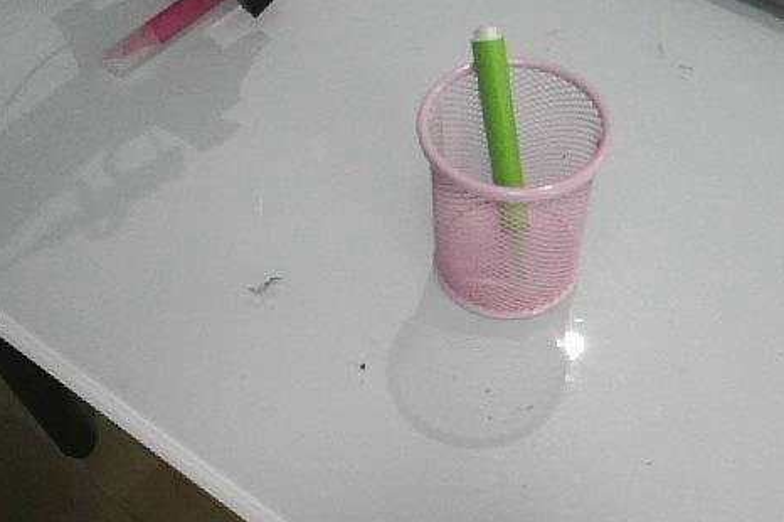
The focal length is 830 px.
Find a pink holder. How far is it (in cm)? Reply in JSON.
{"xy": [508, 243], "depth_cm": 38.9}
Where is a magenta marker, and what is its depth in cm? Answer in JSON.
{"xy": [138, 53], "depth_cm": 53.4}
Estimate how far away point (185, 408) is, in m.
0.409
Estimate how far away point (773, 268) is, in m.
0.468
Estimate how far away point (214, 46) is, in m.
0.543
